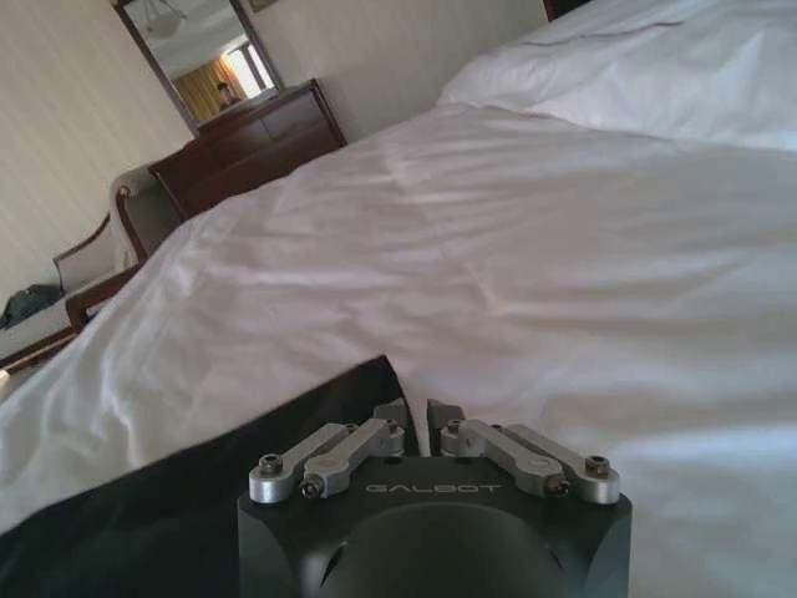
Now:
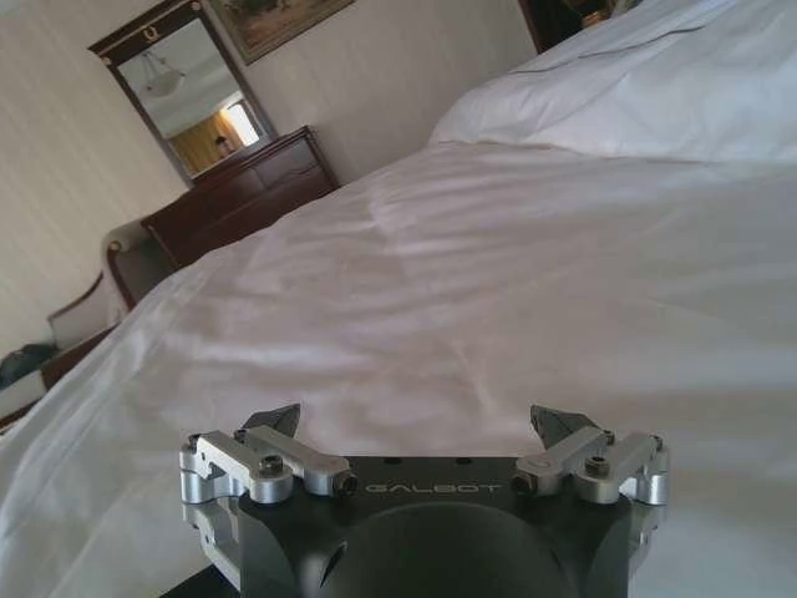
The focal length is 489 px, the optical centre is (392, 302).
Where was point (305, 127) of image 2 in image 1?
[313, 80]
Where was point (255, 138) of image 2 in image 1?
[258, 87]
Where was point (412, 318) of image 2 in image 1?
[433, 249]
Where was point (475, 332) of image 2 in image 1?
[482, 257]
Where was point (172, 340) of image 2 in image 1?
[217, 270]
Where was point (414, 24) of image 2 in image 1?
out of view
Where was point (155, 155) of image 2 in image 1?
[160, 100]
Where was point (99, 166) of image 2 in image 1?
[104, 109]
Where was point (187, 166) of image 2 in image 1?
[192, 112]
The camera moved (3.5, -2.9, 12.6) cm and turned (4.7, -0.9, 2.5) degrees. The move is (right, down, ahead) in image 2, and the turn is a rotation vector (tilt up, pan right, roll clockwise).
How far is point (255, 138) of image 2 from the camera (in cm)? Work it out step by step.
Match in image 1: (258, 87)
Lens distortion: small
With the camera's turn undone = (258, 87) rotated by (-4.7, 0.9, -2.5) degrees = (262, 140)
Disparity in x = 262 - 255 = 7 px, too small to triangulate
Depth ≈ 323.1 cm
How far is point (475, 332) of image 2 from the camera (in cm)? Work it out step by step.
Match in image 1: (482, 257)
Lens distortion: small
With the camera's turn undone = (482, 257) rotated by (-4.7, 0.9, -2.5) degrees = (488, 293)
Disparity in y = 293 - 332 = -39 px
Pixels from centre = 293 - 302 = -9 px
Depth = (focal length · move down - pixels from centre · move ahead) / disparity = (489 · (-2.9) - (-9) · 12.6) / (-39) = (-1418.1 - (-113.4)) / (-39) = -1304.7 / (-39) = 33.5 cm
